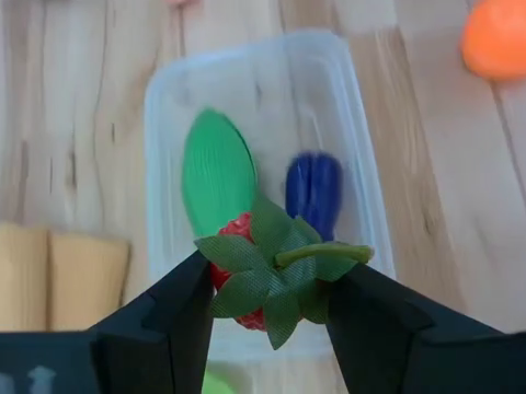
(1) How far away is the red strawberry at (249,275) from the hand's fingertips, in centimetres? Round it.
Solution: 2 cm
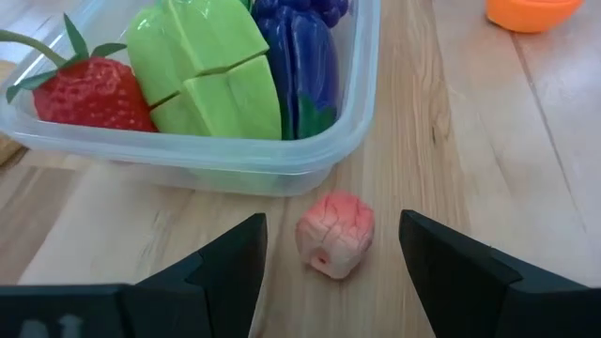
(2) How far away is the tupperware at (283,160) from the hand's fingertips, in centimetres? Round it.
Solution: 4 cm
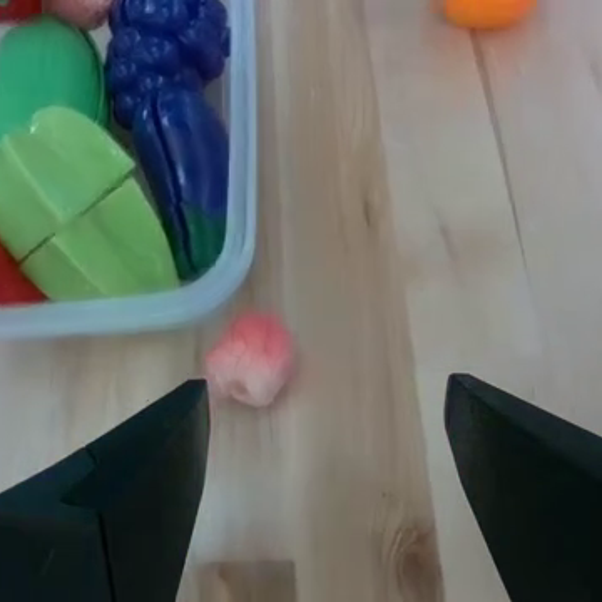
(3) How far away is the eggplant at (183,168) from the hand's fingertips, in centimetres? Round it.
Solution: 11 cm
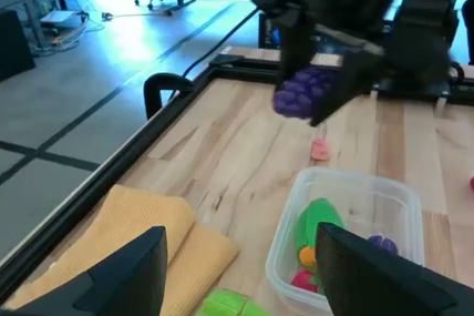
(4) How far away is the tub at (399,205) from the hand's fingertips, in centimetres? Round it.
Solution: 33 cm
